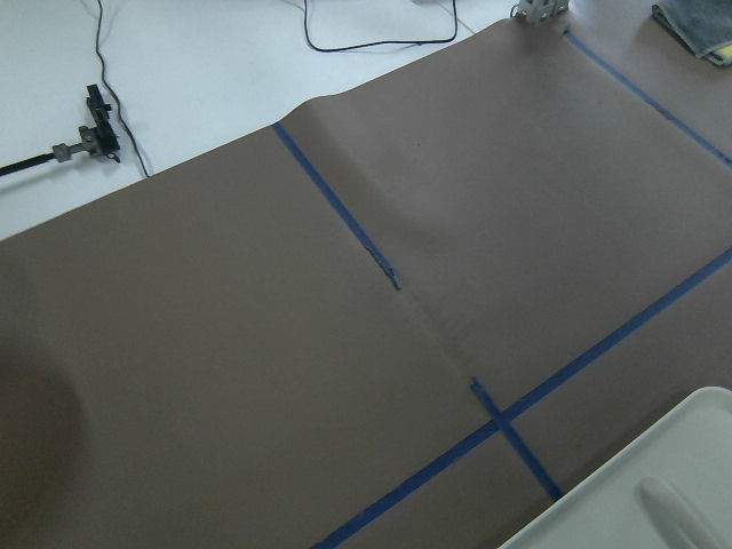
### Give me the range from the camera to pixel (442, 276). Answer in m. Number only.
0.507

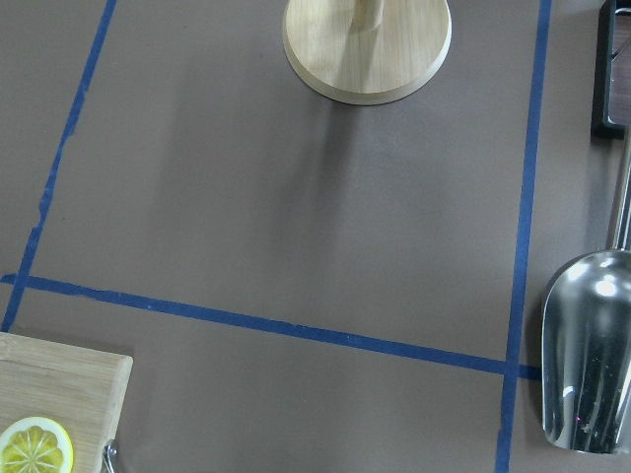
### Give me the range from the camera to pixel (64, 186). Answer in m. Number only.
0.395

